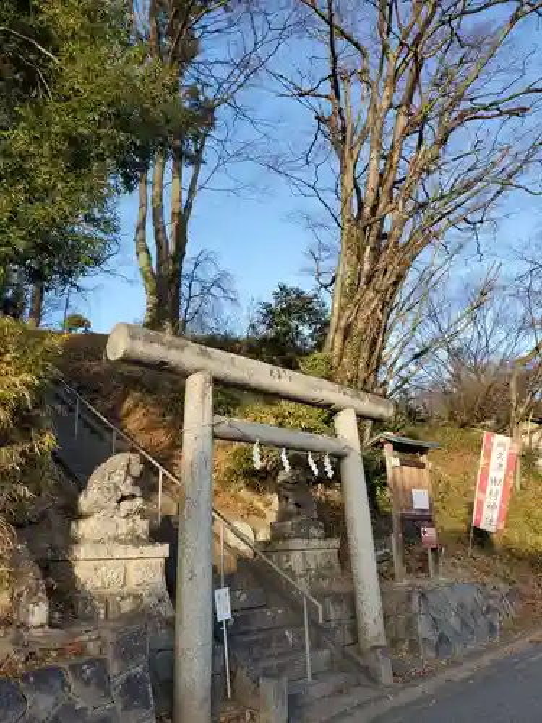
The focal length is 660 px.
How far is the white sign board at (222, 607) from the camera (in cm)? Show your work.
Edge pixels: (221, 587), (224, 622)
Physical size ≈ 33.6 cm
Size in pixels = √((224 − 221)² + (622 − 587)²) = 35 px
Depth = focal length × physical size / size in pixels = 660 × 33.6 / 35 = 633.6 cm
